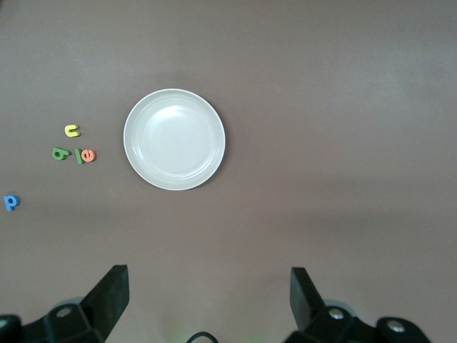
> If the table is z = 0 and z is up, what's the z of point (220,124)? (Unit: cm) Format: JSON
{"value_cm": 2.1}
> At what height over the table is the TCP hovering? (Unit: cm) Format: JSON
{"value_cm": 41.3}
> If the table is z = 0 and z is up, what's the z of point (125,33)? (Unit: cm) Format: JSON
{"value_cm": 0.0}
